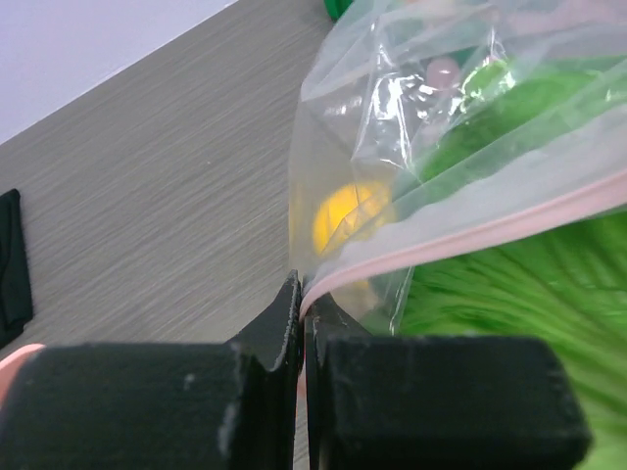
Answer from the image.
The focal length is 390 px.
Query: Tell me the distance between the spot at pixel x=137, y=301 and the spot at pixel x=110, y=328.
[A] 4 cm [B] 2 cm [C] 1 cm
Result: [A] 4 cm
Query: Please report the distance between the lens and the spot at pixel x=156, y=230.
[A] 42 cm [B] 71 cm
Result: [A] 42 cm
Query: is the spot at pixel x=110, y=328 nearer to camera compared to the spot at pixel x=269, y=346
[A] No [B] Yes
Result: [A] No
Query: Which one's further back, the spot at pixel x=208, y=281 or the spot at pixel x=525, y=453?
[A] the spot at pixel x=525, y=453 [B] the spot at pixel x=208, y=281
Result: [B] the spot at pixel x=208, y=281
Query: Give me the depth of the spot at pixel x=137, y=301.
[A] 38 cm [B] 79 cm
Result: [A] 38 cm
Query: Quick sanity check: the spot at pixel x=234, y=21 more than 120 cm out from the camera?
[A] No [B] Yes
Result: [A] No
